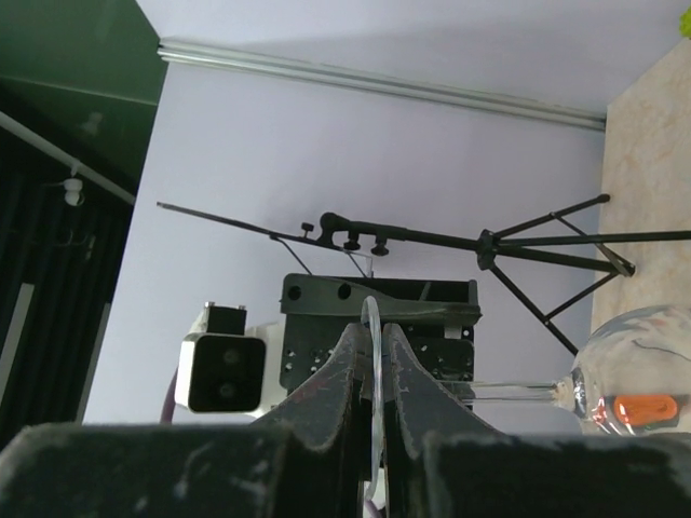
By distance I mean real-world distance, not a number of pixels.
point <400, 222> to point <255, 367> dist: 70.3 cm.
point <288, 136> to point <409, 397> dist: 94.0 cm.
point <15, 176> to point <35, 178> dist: 12.0 cm.
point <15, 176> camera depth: 211.7 cm.
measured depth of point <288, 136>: 97.3 cm.
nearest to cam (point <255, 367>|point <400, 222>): Point <255, 367>.
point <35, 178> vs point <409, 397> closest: Point <409, 397>.
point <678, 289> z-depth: 61.8 cm.
